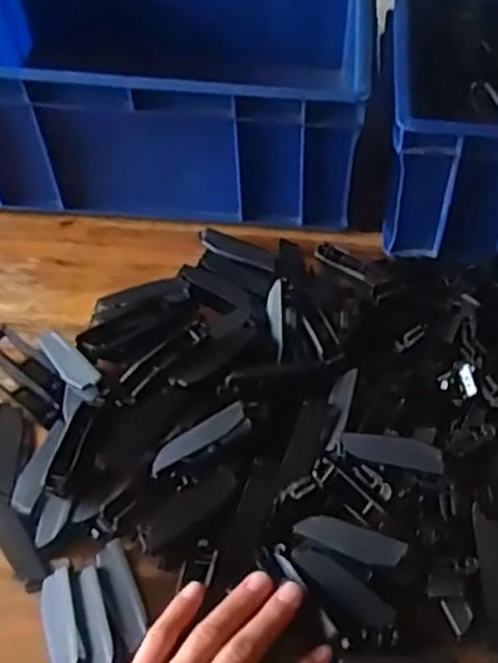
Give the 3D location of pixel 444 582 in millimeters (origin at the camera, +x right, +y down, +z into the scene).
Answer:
(113, 145, 410)

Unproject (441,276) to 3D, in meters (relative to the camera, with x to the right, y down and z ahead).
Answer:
(0.149, -0.041, 0.574)

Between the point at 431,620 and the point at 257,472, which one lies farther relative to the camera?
the point at 257,472

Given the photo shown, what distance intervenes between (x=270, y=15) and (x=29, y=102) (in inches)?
11.65

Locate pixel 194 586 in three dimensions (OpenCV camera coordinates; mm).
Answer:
(-30, 144, 414)

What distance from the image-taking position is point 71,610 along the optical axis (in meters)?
0.418

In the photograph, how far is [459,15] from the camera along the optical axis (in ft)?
2.091

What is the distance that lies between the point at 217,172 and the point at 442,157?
0.573 ft

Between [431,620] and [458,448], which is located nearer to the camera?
[431,620]

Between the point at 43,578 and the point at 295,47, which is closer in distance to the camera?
the point at 43,578

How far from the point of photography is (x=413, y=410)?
1.599ft

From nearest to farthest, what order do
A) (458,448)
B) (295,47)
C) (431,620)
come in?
(431,620) → (458,448) → (295,47)

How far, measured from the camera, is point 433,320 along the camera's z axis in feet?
1.762

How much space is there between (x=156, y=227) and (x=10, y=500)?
0.871 ft

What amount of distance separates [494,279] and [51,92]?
1.144 ft

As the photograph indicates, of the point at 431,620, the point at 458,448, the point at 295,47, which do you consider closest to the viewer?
the point at 431,620

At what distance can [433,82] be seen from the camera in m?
0.581

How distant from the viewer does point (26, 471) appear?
0.480m

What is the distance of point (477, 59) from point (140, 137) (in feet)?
0.895

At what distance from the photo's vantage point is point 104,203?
66.2cm

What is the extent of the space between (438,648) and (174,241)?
37.8cm

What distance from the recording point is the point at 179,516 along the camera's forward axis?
44.6cm

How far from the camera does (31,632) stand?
422 millimetres
